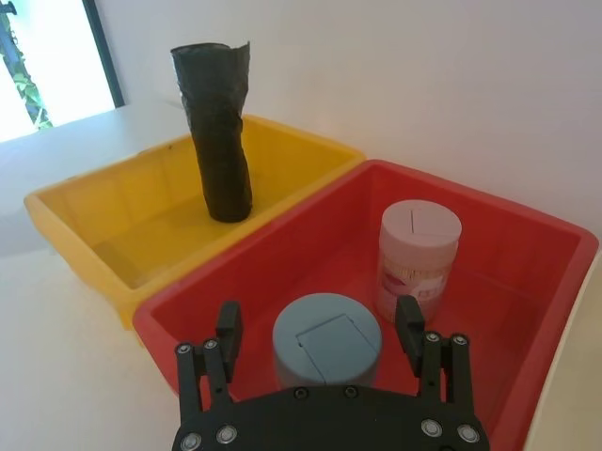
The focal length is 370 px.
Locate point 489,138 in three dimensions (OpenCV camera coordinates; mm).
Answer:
(160, -73, 306)

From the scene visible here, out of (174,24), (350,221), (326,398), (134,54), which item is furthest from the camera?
(134,54)

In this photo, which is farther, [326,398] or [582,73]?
[582,73]

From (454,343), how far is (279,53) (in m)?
0.377

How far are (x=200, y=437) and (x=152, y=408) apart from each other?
152mm

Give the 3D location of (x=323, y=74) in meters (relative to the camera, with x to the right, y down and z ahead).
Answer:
(0.027, -0.161, 0.394)

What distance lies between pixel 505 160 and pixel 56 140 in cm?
63.3

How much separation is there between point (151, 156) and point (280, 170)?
139mm

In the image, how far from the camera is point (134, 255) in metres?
0.357

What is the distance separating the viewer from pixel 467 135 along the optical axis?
0.319m

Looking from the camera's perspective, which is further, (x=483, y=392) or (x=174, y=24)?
(x=174, y=24)

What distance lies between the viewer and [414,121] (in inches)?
13.69

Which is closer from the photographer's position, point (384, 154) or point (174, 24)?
point (384, 154)

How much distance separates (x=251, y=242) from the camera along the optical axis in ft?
0.834

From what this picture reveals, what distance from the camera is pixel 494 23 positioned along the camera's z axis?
26.5 cm

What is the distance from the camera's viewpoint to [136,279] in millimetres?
328

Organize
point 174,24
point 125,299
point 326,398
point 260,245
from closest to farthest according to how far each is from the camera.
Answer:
point 326,398, point 125,299, point 260,245, point 174,24

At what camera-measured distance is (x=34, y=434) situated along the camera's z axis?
22.6 centimetres

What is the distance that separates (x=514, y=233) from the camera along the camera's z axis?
27.1 centimetres

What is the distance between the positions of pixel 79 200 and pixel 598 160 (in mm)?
427

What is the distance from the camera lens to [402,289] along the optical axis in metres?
0.241

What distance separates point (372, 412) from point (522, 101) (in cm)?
26.8

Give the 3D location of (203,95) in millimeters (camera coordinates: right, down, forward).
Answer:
(-74, -102, 289)
